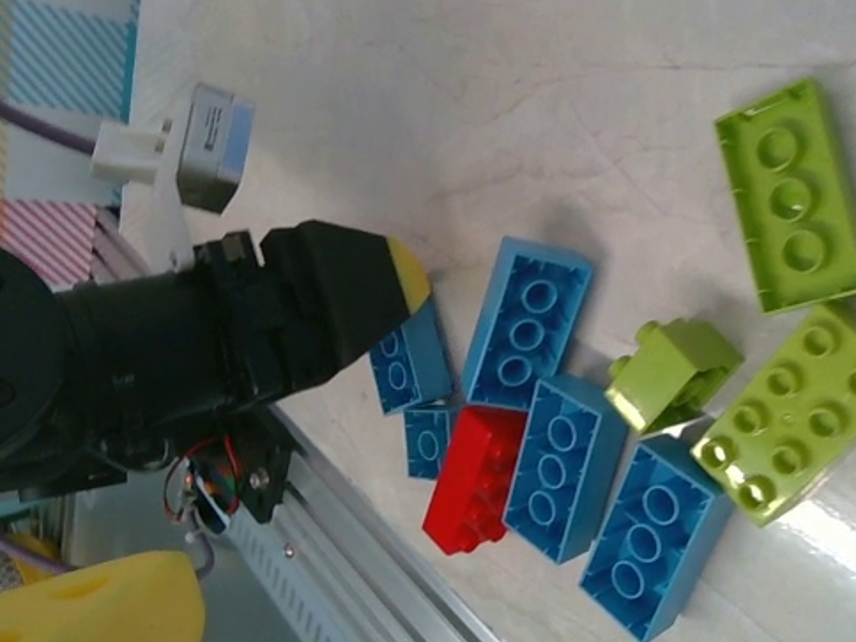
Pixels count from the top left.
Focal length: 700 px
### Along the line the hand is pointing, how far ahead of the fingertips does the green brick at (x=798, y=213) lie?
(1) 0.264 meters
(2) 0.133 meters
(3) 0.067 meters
(2)

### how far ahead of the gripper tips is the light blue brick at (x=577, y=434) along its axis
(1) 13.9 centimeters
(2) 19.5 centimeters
(1)

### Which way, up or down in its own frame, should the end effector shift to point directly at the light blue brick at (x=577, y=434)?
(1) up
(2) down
(2)

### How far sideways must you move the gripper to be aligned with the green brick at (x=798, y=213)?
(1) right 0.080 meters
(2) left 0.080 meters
(1)

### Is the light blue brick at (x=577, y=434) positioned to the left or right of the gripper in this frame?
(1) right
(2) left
(1)

